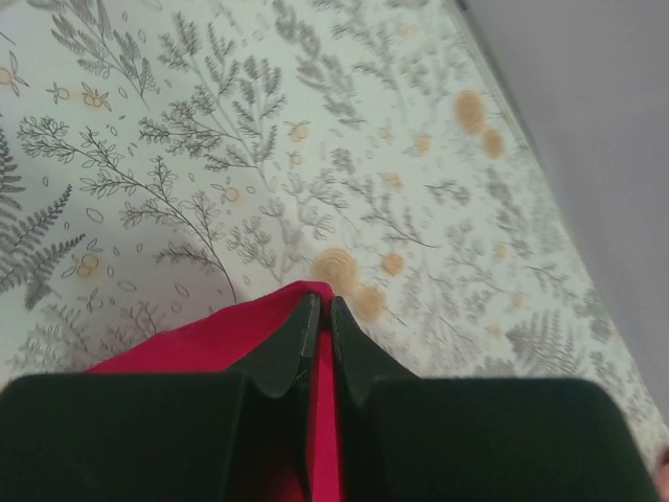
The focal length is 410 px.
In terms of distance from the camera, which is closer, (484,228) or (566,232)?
(484,228)

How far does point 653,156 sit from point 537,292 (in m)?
0.161

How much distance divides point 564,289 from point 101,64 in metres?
0.478

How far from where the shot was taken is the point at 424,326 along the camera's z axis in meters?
0.357

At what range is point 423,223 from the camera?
1.156ft

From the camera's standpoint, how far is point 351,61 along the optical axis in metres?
0.313

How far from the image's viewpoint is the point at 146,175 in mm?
247

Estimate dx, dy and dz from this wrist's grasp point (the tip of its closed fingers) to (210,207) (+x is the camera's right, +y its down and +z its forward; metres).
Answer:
(-0.074, -0.049, 0.117)

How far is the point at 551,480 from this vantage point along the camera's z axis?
29 mm

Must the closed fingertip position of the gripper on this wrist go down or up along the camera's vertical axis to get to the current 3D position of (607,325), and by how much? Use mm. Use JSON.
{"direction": "down", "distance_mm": 70}

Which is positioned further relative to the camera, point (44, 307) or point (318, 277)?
point (318, 277)

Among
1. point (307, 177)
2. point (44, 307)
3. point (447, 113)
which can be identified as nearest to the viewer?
point (44, 307)

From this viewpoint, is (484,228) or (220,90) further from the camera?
(484,228)

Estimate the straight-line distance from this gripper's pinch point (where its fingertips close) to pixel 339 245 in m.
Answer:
0.166

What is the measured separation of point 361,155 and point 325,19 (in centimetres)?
10.2

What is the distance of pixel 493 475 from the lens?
2.9 cm

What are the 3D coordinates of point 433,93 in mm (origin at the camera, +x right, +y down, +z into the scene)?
(93, -139, 353)

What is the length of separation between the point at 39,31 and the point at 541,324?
0.485m

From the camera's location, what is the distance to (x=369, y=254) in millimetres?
327

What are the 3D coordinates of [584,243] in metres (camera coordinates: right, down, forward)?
(0.300, -0.014, 0.471)

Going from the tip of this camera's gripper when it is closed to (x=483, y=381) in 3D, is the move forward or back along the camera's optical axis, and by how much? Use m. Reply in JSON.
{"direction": "back", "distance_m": 0.116}

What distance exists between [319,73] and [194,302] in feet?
0.609

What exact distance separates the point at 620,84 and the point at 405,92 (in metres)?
0.183

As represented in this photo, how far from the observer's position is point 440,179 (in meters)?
0.360

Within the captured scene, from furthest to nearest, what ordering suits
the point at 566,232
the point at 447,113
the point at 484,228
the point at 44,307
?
the point at 566,232, the point at 484,228, the point at 447,113, the point at 44,307

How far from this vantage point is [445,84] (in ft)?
1.180

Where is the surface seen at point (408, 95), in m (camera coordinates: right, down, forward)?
(0.068, -0.132, 0.340)
